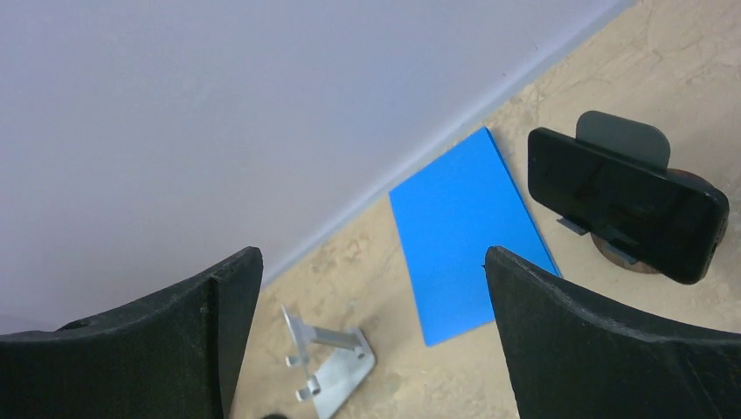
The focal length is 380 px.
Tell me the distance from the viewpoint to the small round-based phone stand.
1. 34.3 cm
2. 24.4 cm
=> 2.
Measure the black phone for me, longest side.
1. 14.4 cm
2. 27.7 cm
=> 1.
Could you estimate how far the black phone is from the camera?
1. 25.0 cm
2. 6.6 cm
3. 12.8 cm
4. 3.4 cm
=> 1.
